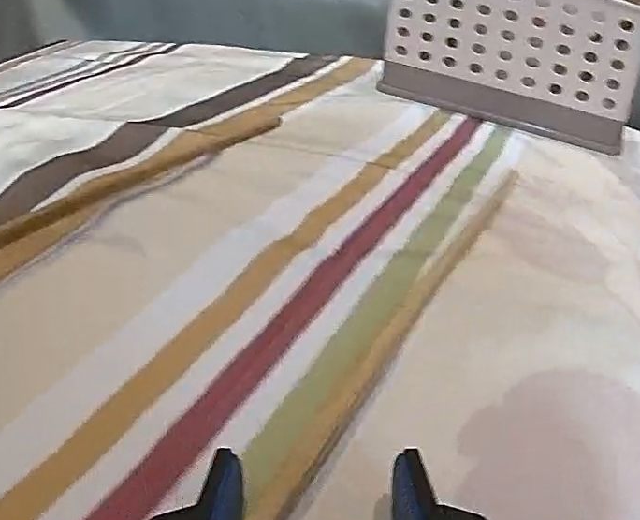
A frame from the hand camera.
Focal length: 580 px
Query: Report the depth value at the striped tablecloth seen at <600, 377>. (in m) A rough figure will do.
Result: About 0.16 m.
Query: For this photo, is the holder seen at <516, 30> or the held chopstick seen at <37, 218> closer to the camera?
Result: The held chopstick.
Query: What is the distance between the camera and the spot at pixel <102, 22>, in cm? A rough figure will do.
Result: About 71 cm.
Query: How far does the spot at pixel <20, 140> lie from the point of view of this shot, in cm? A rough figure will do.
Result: About 30 cm.
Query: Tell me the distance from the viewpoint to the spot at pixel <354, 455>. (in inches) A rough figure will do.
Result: About 5 in.
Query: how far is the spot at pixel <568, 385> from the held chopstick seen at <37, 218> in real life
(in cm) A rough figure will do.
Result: About 22 cm.
